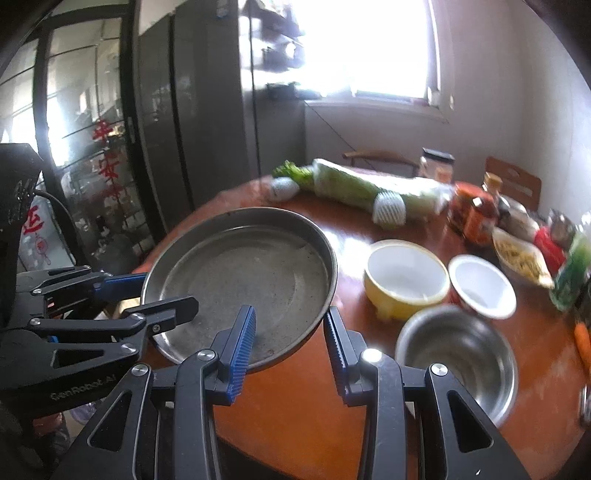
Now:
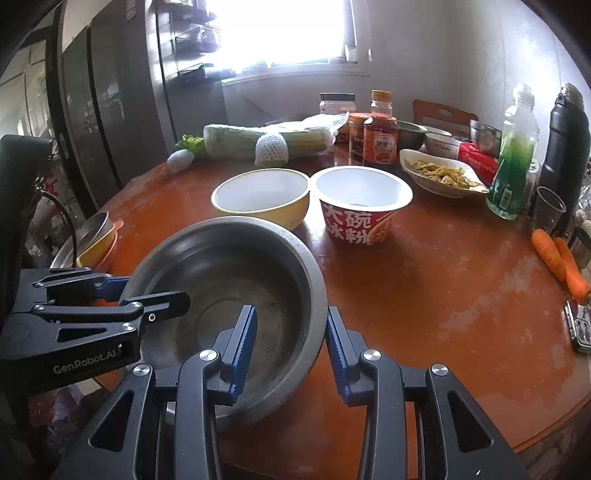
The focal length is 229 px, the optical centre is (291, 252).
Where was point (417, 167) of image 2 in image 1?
[504, 250]
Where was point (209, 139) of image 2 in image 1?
[320, 176]
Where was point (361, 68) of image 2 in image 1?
[442, 114]
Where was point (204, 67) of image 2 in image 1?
[294, 84]
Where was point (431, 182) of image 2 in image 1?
[514, 271]
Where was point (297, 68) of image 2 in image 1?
[381, 103]
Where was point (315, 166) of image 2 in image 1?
[423, 233]
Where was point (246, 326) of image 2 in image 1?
on the gripper
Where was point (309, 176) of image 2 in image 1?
[421, 245]
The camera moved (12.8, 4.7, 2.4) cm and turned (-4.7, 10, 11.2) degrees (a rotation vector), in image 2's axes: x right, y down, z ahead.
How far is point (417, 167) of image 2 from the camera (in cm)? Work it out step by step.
Match in image 1: (504, 250)
Lens distortion: too large to triangulate
Depth by eye: about 35.0 cm
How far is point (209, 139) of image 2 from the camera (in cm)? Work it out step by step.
Match in image 1: (320, 176)
Lens distortion: too large to triangulate
Depth by eye: about 44.6 cm
